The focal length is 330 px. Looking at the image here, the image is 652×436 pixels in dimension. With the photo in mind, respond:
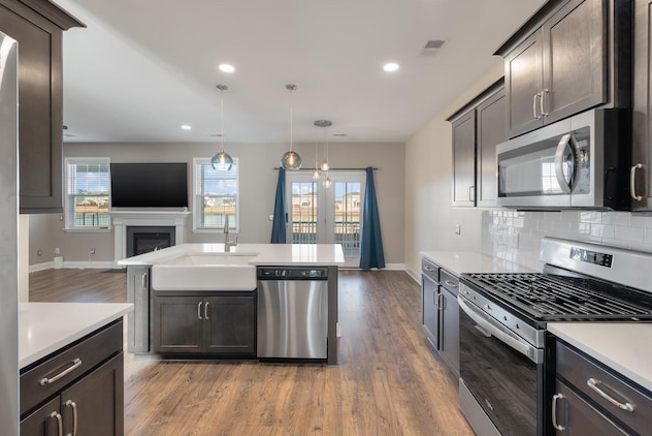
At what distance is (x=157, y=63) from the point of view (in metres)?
3.32

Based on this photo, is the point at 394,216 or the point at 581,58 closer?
the point at 581,58

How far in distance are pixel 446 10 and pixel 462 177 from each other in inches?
53.1

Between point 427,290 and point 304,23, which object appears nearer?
point 304,23

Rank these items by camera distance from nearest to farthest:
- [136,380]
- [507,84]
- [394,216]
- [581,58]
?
[581,58], [507,84], [136,380], [394,216]

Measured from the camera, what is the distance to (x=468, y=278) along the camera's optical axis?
6.74 feet

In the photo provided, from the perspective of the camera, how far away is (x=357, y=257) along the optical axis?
716cm

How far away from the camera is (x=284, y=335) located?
2.81 metres

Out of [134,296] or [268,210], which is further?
[268,210]

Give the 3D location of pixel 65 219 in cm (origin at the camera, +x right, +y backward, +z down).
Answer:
(-572, -722, 3)

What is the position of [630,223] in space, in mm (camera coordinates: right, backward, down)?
(1552, -1685, 29)

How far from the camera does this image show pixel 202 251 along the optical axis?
11.5 ft

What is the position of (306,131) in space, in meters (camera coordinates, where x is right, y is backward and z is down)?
(-0.36, -6.16, -1.61)

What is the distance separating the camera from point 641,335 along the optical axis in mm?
1173

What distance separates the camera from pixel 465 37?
2.75 m

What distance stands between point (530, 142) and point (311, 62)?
2186mm

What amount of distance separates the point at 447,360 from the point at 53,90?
299 centimetres

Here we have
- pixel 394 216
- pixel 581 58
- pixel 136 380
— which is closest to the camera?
pixel 581 58

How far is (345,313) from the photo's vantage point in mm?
4261

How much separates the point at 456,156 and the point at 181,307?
9.38ft

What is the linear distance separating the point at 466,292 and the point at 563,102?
1.14m

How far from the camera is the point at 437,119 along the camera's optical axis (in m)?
5.02

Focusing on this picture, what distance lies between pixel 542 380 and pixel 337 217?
5905mm
